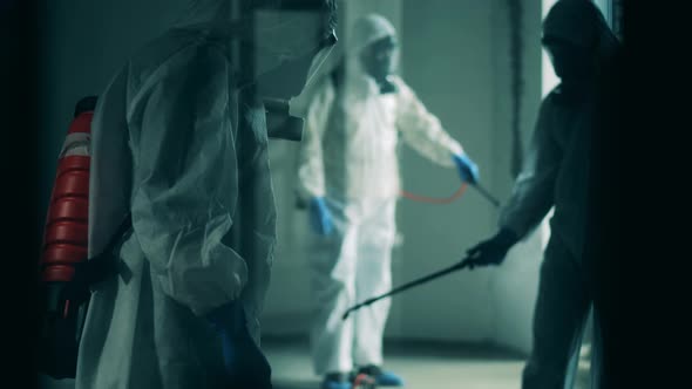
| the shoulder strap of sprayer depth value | 2.85 meters |
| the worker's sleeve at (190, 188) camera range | 2.77 meters |
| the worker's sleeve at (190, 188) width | 0.25 meters |
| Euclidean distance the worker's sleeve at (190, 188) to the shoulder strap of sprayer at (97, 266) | 0.33 meters |
